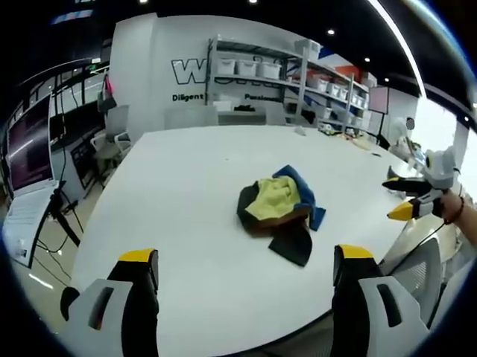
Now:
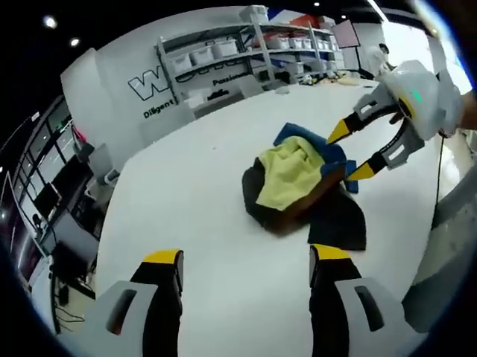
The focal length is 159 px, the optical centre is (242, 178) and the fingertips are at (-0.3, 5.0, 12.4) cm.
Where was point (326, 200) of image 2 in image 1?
[291, 226]
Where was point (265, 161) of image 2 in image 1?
[261, 185]
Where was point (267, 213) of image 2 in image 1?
[250, 218]
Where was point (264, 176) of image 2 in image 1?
[257, 194]
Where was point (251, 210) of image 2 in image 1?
[240, 212]
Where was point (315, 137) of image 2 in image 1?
[301, 182]
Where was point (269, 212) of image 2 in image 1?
[251, 218]
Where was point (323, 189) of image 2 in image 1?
[291, 218]
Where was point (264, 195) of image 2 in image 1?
[252, 206]
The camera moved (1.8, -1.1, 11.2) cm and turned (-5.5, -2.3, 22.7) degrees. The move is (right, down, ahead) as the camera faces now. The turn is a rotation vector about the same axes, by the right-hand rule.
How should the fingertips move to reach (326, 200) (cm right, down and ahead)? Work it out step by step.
Match in image 1: (291, 226)
Lens distortion: too large to triangulate
Estimated depth ≈ 21.6 cm
Right of the camera ≈ 13.0 cm
Down from the camera ≈ 3.4 cm
Offset = (right, down, depth) - fingertips = (13.0, 3.4, 21.6) - (-0.3, 5.0, 12.4) = (13.3, -1.6, 9.2) cm
Would closing now pinch that exact spot? no
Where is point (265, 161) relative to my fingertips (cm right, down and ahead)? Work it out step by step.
Match in image 1: (261, 185)
Lens distortion: small
Corrected for the turn = (261, 185) rotated by (5.5, 2.3, -22.7) degrees = (266, 161)
Parallax in x = 266 - 265 = 1 px, too small to triangulate
Estimated depth ≈ 28.2 cm
Right of the camera ≈ 4.3 cm
Down from the camera ≈ -3.2 cm
Offset = (right, down, depth) - fingertips = (4.3, -3.2, 28.2) - (-0.3, 5.0, 12.4) = (4.6, -8.2, 15.8) cm
Would closing now pinch that exact spot? no
